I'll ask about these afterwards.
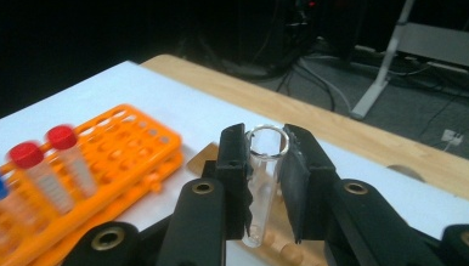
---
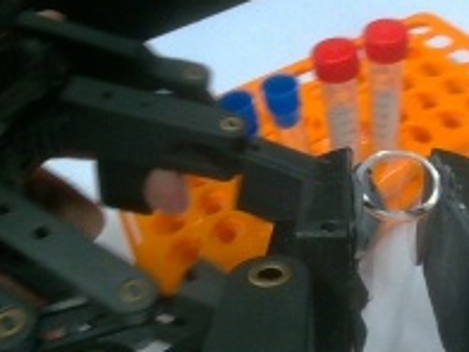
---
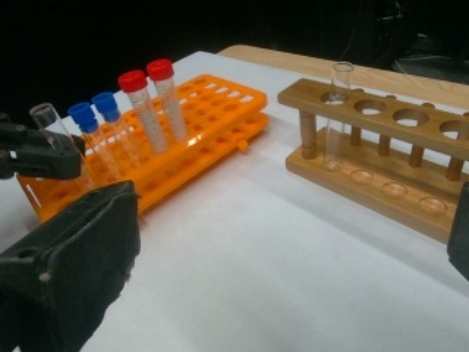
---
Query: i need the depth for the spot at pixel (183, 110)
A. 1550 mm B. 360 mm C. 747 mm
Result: B
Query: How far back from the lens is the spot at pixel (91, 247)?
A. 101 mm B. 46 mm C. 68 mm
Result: C
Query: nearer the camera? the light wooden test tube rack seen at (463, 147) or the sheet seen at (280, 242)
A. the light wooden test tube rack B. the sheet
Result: A
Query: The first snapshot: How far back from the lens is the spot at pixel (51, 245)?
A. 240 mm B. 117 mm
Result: A
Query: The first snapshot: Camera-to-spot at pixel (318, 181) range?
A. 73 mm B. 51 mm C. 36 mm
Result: A
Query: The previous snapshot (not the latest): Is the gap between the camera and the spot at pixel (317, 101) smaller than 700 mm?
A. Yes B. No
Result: A
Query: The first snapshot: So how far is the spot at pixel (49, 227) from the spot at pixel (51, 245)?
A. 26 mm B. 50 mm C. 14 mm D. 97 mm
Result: A
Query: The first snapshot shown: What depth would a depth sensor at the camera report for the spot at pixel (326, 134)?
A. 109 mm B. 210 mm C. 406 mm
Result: C
